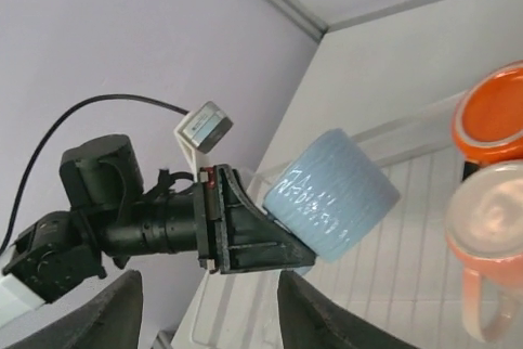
Input: Going straight to the blue cup at pixel (332, 194) from the peach-pink cup at pixel (500, 224), does the wrist move toward the image's left or right side?
Output: Left
Input: Which side of the photo is the orange cup at pixel (511, 111) not on, left or right?
Output: Left
Input: Asked which side of the orange cup at pixel (511, 111) the blue cup at pixel (332, 194) is on, which answer would be the truth, right or left?
Output: Left
Input: Assuming grippers parked at each side edge of the image and the closer one picks things up, will the left gripper pick up the rack at pixel (387, 279)?
Output: No
Input: To drop the peach-pink cup at pixel (500, 224) out of the shot soonest, which way should the camera pan, right or left?
Output: Left
